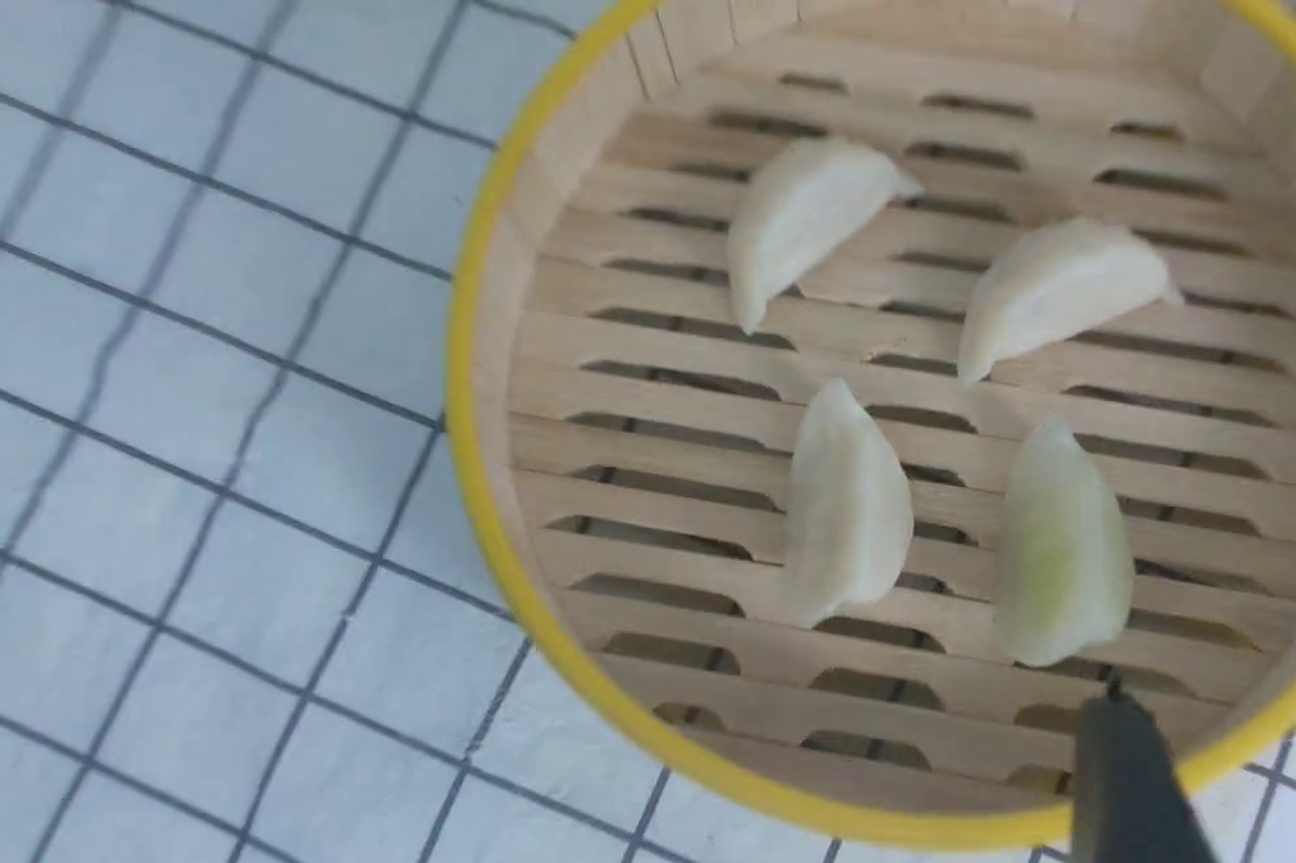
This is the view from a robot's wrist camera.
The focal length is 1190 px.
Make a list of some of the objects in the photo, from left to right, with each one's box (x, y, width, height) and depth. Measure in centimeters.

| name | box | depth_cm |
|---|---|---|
| white dumpling | [727, 136, 196, 198] | 29.8 |
| white dumpling | [779, 380, 134, 248] | 27.6 |
| white dumpling | [957, 218, 223, 163] | 29.4 |
| white dumpling | [994, 418, 141, 248] | 27.8 |

